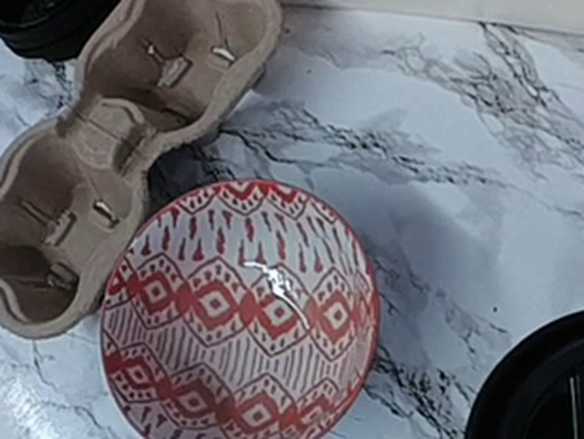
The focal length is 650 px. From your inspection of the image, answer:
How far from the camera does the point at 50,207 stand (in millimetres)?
349

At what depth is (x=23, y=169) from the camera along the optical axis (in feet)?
1.079

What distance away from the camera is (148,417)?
25.4 cm

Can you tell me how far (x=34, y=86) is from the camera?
40.1 centimetres

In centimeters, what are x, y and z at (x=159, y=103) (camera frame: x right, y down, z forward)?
(-7.6, -6.6, 36.4)

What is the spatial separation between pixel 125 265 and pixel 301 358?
0.087m

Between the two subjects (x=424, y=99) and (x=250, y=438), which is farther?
(x=424, y=99)

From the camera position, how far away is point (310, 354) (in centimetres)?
28.5

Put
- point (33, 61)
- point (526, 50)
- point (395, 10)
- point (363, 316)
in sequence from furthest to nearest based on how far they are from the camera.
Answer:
1. point (33, 61)
2. point (395, 10)
3. point (526, 50)
4. point (363, 316)

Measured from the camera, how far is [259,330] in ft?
0.977

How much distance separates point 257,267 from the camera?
0.302 metres

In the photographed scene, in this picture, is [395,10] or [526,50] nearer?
[526,50]

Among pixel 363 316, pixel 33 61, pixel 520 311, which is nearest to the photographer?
pixel 363 316

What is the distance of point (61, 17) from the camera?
35.7 cm

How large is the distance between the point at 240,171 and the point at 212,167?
0.016 metres

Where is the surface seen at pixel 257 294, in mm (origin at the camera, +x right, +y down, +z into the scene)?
(-16, 34, 302)

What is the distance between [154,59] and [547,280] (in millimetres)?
244

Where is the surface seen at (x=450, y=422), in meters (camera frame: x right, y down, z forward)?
(0.069, 0.089, 0.271)

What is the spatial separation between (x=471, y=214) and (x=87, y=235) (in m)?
0.202

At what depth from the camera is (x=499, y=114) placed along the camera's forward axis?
317 mm

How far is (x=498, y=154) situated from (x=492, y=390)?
0.552 feet

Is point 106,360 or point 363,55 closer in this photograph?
point 106,360

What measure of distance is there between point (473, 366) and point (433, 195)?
84 mm
